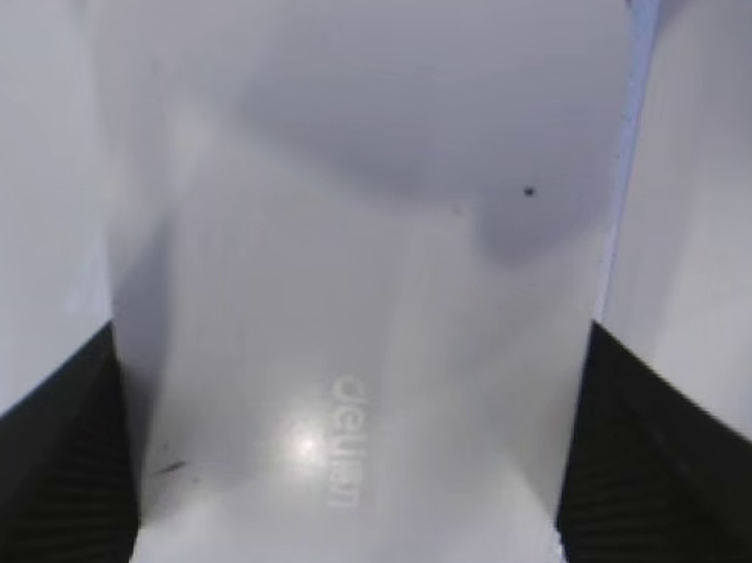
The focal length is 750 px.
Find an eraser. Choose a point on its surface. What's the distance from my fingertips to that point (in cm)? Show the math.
Where the fingertips would meet: pixel (346, 352), depth ≈ 12.1 cm
Eraser: pixel (359, 206), depth ≈ 8.7 cm
Ahead = object depth - fingertip depth = 8.7 - 12.1 = -3.4 cm
Right of the fingertips ≈ 0.2 cm
Down from the fingertips ≈ -2.4 cm
Total distance = √(ahead² + right² + down²) = √((-3.4)² + 0.2² + (-2.4)²) = 4.2 cm
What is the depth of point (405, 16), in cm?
8.1
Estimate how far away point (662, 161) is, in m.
0.14
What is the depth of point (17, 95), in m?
0.13
